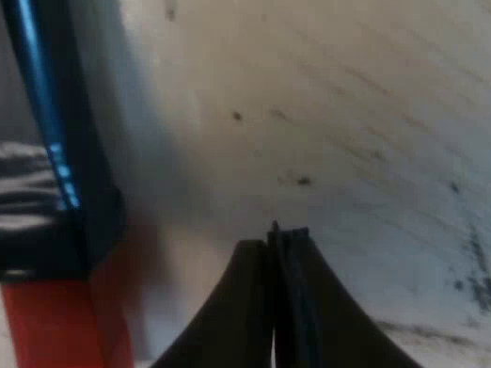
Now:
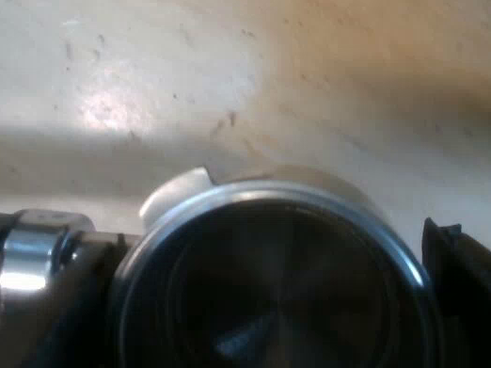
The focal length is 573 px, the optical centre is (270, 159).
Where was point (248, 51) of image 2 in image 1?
out of view
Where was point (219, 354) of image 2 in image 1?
out of view
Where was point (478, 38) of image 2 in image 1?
out of view
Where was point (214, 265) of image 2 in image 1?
out of view
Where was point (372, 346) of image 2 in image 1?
out of view
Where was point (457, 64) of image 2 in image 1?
out of view
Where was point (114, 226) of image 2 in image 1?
out of view
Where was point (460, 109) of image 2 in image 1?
out of view
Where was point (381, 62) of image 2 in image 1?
out of view
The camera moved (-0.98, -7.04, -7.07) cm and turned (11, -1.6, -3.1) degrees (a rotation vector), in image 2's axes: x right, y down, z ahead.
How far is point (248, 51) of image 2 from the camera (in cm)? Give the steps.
Same point in image 1: out of view, so can't triangulate
Depth: about 17.3 cm
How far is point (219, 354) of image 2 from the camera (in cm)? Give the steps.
Same point in image 1: out of view, so can't triangulate
Depth: about 12.0 cm
